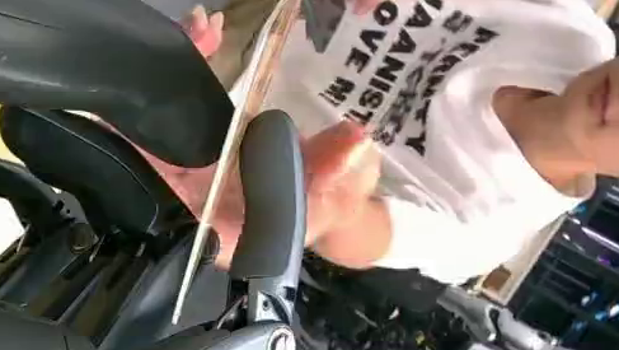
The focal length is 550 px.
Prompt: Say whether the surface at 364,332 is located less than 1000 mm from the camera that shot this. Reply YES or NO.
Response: NO

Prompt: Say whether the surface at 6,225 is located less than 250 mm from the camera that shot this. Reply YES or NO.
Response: NO

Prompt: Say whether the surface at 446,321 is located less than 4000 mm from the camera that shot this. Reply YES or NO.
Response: YES

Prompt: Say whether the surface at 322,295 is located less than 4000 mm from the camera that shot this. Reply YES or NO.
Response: YES

